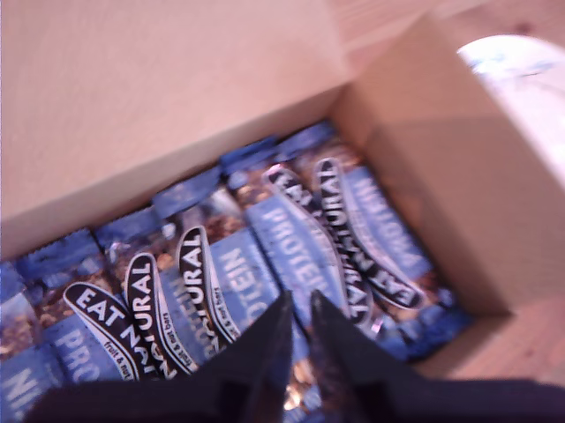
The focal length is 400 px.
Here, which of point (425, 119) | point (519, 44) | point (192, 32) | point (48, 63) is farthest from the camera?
point (519, 44)

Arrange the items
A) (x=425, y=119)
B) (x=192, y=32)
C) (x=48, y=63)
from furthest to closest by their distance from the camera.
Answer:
(x=425, y=119), (x=192, y=32), (x=48, y=63)

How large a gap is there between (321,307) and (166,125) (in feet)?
0.34

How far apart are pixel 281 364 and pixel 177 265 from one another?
0.12 meters

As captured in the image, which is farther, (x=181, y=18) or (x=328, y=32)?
(x=328, y=32)

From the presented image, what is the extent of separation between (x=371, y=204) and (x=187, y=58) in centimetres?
11.7

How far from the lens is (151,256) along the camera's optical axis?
20.9 cm

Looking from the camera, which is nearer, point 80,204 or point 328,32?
point 80,204

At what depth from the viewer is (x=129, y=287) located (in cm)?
20.1

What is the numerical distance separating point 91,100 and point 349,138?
0.14m

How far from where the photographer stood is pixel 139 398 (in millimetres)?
55

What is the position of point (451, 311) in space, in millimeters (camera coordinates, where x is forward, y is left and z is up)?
(212, -86, -50)

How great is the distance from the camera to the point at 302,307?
0.20m

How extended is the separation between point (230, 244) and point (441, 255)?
0.11 meters

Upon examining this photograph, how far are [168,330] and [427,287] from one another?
135 mm

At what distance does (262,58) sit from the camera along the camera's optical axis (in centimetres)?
18.4

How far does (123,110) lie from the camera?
0.16m

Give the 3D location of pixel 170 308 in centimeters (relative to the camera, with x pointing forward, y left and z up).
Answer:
(20.2, 5.9, -4.7)

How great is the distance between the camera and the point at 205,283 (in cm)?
19.2

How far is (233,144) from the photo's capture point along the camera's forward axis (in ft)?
0.66

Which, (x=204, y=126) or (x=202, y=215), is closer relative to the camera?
(x=204, y=126)

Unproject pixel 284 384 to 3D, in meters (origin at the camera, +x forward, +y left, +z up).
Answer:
(0.114, 0.001, -0.048)

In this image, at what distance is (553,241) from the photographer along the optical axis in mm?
172
